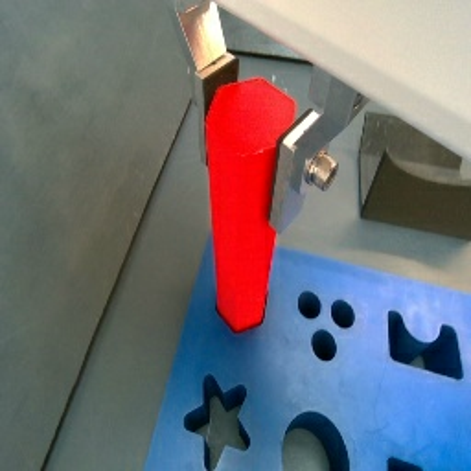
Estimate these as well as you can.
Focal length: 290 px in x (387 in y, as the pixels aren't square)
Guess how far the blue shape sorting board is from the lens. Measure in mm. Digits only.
212
